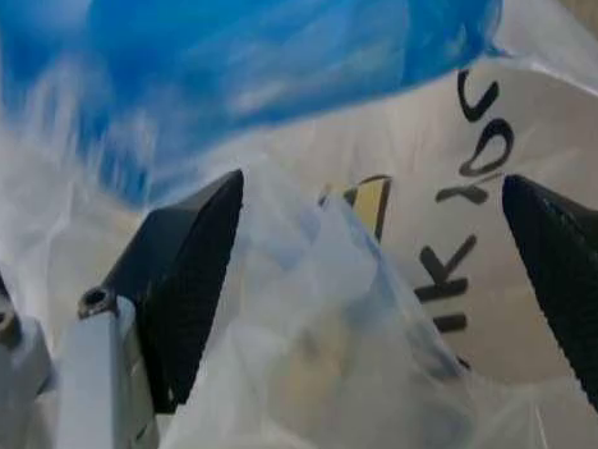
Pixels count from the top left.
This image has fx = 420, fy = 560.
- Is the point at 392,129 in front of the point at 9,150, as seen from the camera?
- no
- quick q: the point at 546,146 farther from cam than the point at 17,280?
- yes
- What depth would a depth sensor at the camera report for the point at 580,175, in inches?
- 23.1 inches
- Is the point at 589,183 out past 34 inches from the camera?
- no
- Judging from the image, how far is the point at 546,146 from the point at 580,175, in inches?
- 2.4 inches
